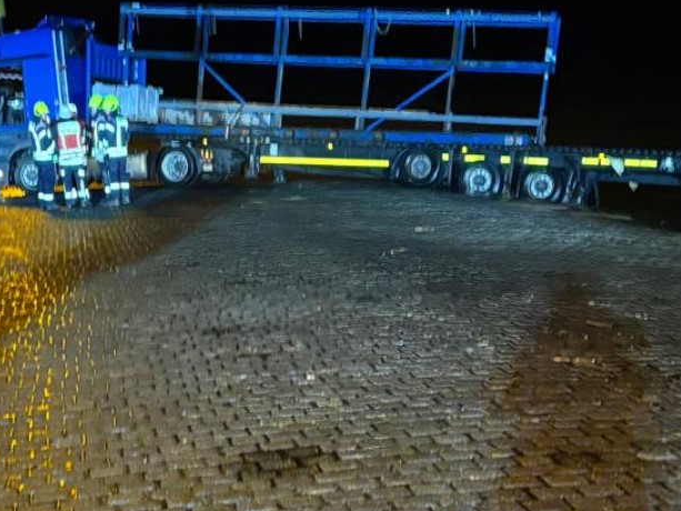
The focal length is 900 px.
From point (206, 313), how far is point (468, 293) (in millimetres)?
2383

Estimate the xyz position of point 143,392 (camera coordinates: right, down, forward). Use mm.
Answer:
(-1268, 877, 5772)

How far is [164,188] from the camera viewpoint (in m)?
16.9

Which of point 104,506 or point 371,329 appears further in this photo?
point 371,329

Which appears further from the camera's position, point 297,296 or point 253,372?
point 297,296

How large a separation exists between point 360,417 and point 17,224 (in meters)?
8.47

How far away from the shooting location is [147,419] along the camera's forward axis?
5.34 metres

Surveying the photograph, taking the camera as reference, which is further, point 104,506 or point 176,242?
point 176,242

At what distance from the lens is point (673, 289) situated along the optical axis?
8631 millimetres

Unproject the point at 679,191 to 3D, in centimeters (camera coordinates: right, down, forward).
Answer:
(700, -138, 1953)

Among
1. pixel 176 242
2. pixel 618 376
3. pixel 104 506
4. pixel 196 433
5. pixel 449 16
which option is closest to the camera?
pixel 104 506

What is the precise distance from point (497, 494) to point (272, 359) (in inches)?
92.3

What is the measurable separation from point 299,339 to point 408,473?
2.35 m

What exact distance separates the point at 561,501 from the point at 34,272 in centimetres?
644

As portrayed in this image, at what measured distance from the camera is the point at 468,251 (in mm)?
10363

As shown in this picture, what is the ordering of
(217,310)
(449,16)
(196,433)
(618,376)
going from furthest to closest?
(449,16)
(217,310)
(618,376)
(196,433)

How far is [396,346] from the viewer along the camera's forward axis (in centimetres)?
673

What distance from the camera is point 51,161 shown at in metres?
13.7

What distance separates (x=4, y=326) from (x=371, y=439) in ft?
12.0

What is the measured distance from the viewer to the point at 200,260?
31.7 feet

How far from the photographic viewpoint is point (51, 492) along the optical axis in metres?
4.44

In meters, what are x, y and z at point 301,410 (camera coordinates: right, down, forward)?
(-0.24, 0.92, 5.50)

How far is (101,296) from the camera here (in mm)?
8174
